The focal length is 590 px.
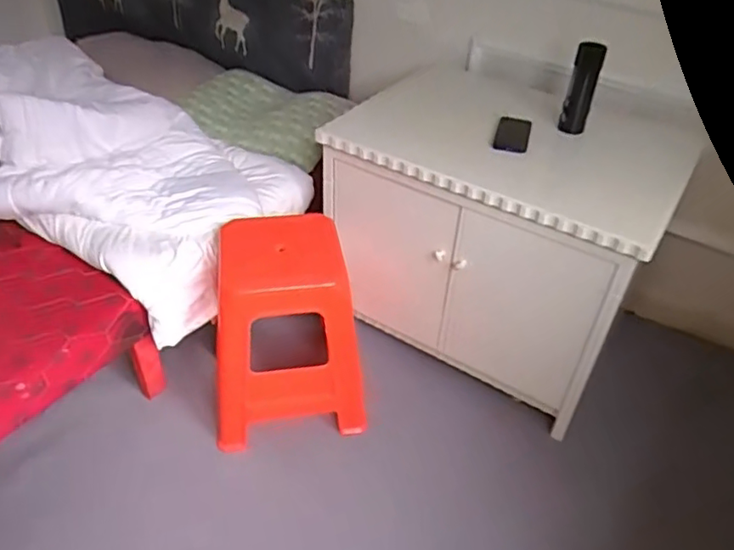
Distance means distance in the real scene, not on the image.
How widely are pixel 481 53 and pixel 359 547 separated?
1410 mm

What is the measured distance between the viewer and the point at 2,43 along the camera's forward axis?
2.141 meters

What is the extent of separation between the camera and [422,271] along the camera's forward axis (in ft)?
4.883

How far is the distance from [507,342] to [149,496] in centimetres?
95.7

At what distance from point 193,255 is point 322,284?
0.377m

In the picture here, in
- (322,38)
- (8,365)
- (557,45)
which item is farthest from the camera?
(322,38)

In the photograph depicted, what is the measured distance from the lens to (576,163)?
1.431 meters

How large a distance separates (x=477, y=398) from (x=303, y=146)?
899 mm

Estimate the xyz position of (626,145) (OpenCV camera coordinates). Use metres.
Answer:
(0.613, -0.306, 1.397)

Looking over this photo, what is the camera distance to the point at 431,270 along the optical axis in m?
1.469

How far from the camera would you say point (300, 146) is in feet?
5.867

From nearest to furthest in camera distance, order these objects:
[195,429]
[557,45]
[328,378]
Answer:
[328,378] → [195,429] → [557,45]

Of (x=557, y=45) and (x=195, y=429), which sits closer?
(x=195, y=429)

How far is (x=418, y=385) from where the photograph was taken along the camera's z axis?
5.681 ft

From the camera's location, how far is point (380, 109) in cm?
143.8

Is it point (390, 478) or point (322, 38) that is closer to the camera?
point (390, 478)

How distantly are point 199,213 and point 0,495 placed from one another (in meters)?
0.807

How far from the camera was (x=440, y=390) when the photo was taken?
170.8cm

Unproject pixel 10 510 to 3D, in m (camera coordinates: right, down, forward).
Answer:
(-0.822, 0.544, 1.365)

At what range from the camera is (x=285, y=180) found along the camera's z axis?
169.2 centimetres

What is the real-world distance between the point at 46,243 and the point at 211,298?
48.9 centimetres

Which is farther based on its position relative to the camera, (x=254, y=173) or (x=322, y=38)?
(x=322, y=38)

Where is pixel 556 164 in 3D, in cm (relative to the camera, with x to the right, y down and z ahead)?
(46.3, -27.0, 144.3)
